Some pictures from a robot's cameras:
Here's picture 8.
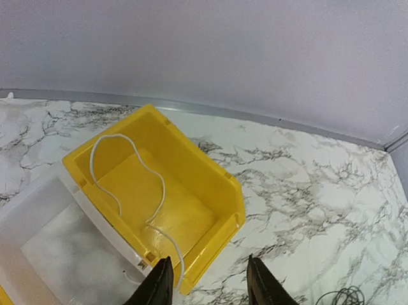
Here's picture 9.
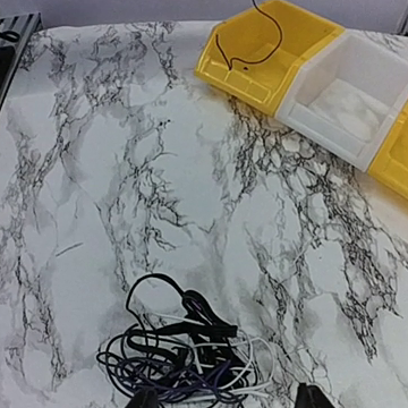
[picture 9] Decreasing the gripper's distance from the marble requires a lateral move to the left.
